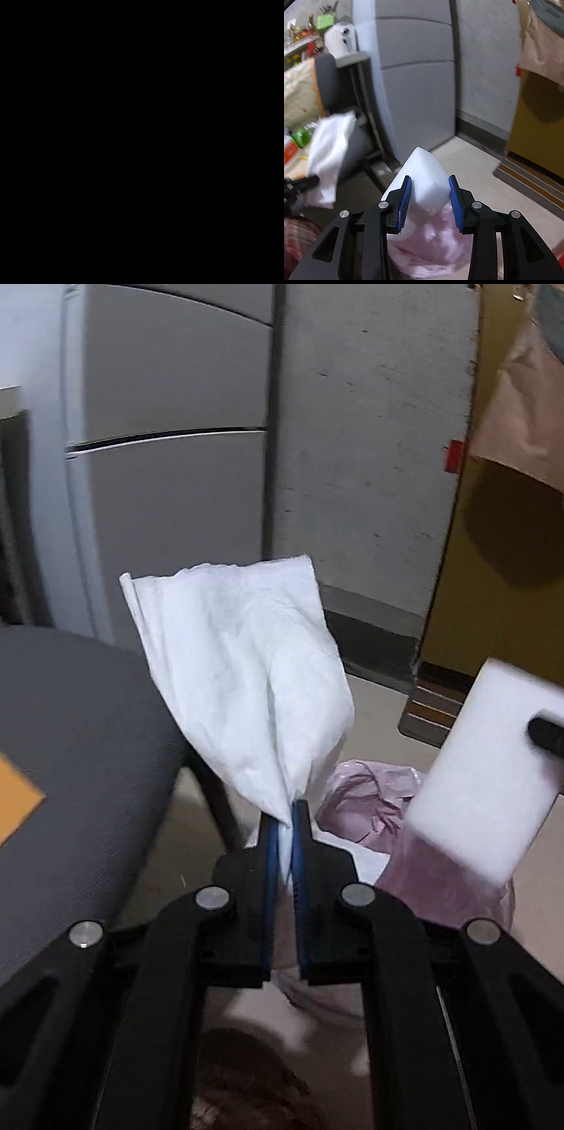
<question>Distance of the white foam block at x=426, y=181 from the lens (mm)? No need to be exact. Spell it out.</question>
<answer>One hundred two millimetres.</answer>
<question>What is the depth value of the tissue at x=329, y=150 (mm)? No need to be exact. Spell it out.</question>
<answer>One hundred fifty millimetres.</answer>
<question>Farther one, point x=347, y=163 or point x=342, y=57?</question>
<answer>Point x=342, y=57.</answer>
<question>Is point x=392, y=217 or is point x=348, y=136 the farther one from the camera?</question>
<answer>Point x=348, y=136.</answer>
<question>is the camera less than 1000 millimetres away from point x=421, y=121</question>
<answer>Yes.</answer>
<question>Depth check: which is nearer the camera, point x=480, y=53 or point x=414, y=159?</question>
<answer>Point x=414, y=159.</answer>
